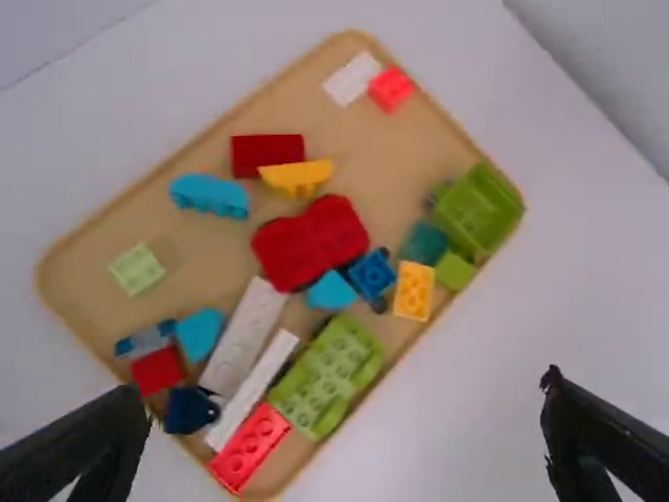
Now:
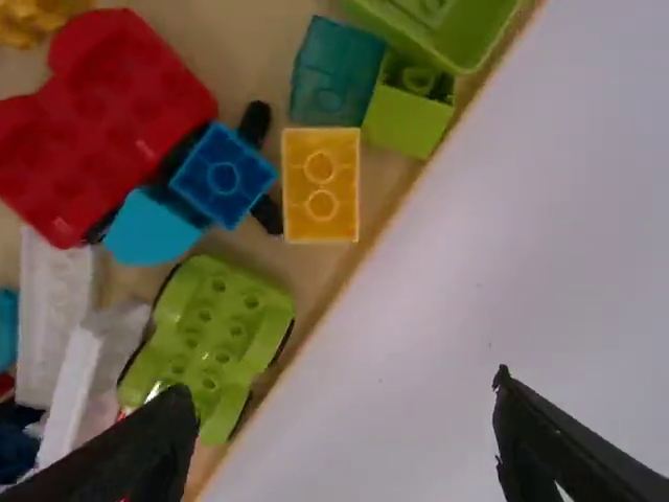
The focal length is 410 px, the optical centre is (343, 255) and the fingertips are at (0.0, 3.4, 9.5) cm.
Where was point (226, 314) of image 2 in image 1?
[351, 348]
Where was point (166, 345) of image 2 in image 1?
[311, 362]
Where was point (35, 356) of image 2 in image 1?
[225, 355]
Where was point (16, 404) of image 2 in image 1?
[198, 384]
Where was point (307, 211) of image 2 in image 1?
[404, 301]
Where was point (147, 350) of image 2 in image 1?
[298, 363]
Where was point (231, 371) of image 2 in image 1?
[342, 386]
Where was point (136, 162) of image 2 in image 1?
[333, 258]
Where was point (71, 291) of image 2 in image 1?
[263, 319]
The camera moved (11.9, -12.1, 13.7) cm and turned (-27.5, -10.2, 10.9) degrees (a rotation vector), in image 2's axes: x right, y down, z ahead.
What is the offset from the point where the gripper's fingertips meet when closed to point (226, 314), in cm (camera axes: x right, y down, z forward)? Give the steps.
In image 1: (351, 348)
Lens distortion: small
Without the rotation = (351, 348) rotated by (27.5, 10.2, -10.9) degrees = (425, 137)
Parallax in x = 425 - 226 = 199 px
Pixels from centre = 425 - 343 = 82 px
Depth = (focal length × move right - pixels from centre × move ahead) / parallax = (410 × 11.9 - 82 × 13.7) / 199 = (4879 - 1123.4) / 199 = 3755.6 / 199 = 18.9 cm
Right of the camera = (x - centre x) × depth / focal length = (226 - 343) × 18.9 / 410 = -5.4 cm
Down from the camera = (y - centre y) × depth / focal length = (314 - 255) × 18.9 / 410 = 2.7 cm
Offset = (right, down, depth) - fingertips = (-5.4, 2.7, 18.9) - (0.0, 3.4, 9.5) = (-5.4, -0.7, 9.4) cm
Is that point where the fingertips would close? no
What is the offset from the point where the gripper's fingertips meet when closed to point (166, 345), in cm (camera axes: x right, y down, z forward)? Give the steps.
In image 1: (311, 362)
Lens distortion: small
Without the rotation = (311, 362) rotated by (27.5, 10.2, -10.9) degrees = (387, 159)
Parallax in x = 387 - 166 = 221 px
Pixels from centre = 387 - 343 = 44 px
Depth = (focal length × move right - pixels from centre × move ahead) / parallax = (410 × 11.9 - 44 × 13.7) / 221 = (4879 - 602.8) / 221 = 4276.2 / 221 = 19.3 cm
Right of the camera = (x - centre x) × depth / focal length = (166 - 343) × 19.3 / 410 = -8.3 cm
Down from the camera = (y - centre y) × depth / focal length = (345 - 255) × 19.3 / 410 = 4.2 cm
Offset = (right, down, depth) - fingertips = (-8.3, 4.2, 19.3) - (0.0, 3.4, 9.5) = (-8.3, 0.8, 9.8) cm
Is that point where the fingertips would close? no
